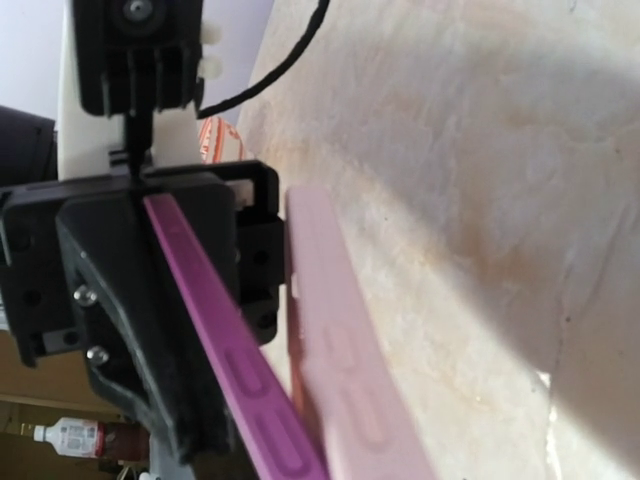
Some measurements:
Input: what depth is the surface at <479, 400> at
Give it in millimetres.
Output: 183 millimetres.
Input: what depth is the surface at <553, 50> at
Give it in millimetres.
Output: 177 millimetres.
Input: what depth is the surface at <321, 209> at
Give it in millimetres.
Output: 122 millimetres.
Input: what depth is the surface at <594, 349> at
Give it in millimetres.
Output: 141 millimetres.
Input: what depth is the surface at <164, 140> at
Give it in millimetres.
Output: 166 millimetres.
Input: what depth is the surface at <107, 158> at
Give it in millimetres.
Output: 167 millimetres.
